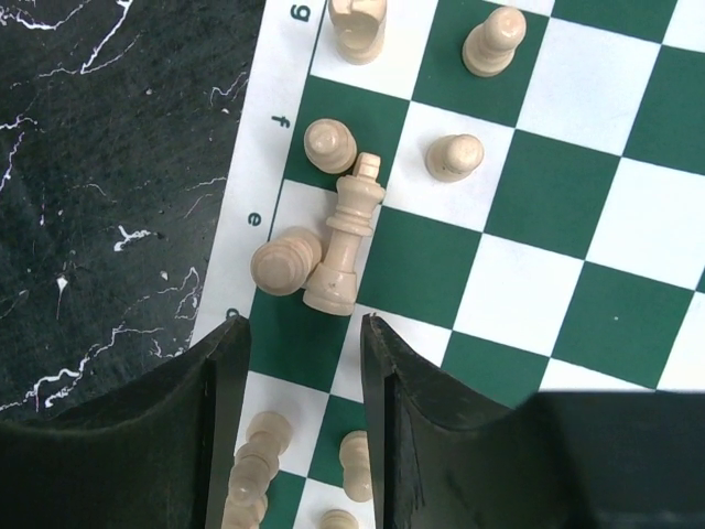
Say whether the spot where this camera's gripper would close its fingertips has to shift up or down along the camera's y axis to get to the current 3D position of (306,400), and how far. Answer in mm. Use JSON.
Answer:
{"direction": "down", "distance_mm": 33}

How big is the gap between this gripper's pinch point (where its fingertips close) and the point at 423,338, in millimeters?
52

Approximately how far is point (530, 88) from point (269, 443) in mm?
153

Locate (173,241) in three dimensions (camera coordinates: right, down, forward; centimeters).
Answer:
(-6.8, -0.9, 17.8)

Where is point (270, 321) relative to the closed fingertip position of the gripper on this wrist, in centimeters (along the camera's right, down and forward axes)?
(-1.5, 0.2, 3.1)

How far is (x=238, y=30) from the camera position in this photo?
16.6 cm

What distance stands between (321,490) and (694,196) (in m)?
0.172

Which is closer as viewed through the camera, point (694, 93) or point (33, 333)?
point (694, 93)

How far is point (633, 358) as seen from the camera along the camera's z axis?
0.175 m

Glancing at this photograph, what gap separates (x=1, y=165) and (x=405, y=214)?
0.511 ft

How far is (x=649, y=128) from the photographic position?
0.538ft

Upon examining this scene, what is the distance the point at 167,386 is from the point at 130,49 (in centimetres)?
13.7

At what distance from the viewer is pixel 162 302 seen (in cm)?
18.1

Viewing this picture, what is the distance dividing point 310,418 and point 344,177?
93 millimetres

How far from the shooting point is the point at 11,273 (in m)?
0.182

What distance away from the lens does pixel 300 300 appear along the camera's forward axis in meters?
0.178

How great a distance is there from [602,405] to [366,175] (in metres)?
0.129

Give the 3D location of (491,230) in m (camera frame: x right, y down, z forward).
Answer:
(0.049, -0.012, 0.171)

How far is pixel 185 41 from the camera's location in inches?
6.58

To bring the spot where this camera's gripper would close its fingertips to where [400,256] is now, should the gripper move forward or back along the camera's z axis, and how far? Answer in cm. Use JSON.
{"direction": "forward", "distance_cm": 2.5}

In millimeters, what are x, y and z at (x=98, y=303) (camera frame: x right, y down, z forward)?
(-100, 15, 182)

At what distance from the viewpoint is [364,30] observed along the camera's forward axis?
0.138 meters

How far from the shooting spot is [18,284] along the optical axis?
18.3 cm
